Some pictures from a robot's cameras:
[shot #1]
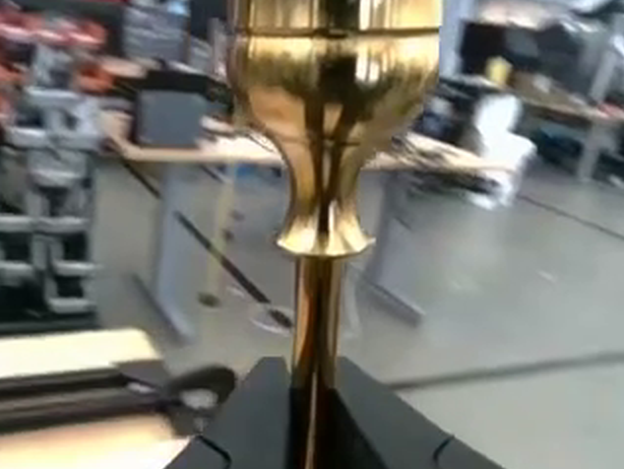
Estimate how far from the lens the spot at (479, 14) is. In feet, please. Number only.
17.6

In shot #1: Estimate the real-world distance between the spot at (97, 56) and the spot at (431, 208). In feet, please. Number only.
11.0

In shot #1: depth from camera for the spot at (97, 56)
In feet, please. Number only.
6.7

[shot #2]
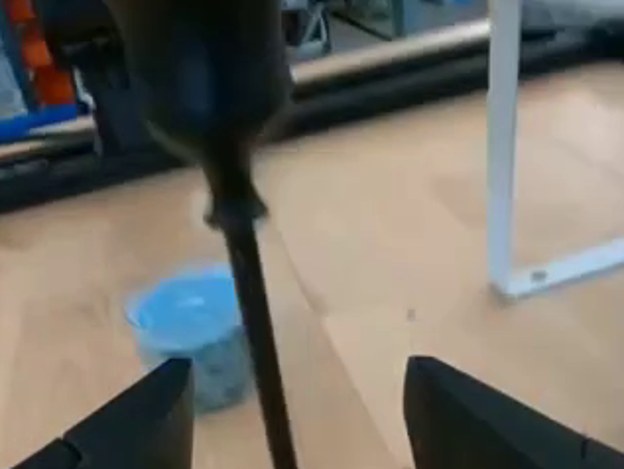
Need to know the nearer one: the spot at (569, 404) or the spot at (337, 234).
spot at (569, 404)

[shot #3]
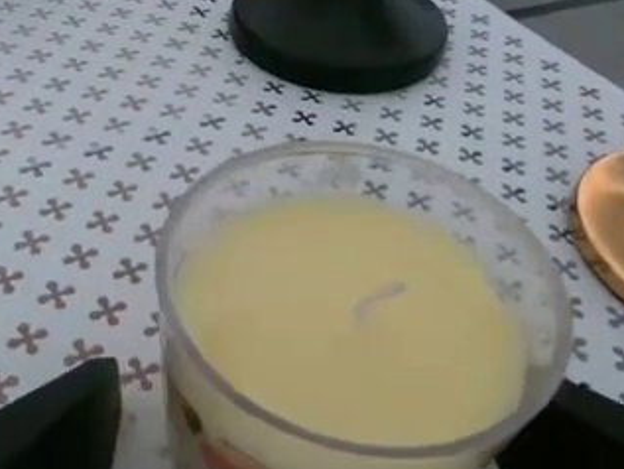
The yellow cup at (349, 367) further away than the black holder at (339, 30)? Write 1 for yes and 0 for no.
0

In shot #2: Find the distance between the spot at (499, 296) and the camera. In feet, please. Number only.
0.9

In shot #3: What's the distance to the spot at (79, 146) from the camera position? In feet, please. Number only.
0.5

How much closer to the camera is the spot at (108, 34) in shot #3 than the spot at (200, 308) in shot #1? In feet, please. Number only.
8.4

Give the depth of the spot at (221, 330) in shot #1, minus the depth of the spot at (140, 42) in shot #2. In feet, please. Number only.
8.2

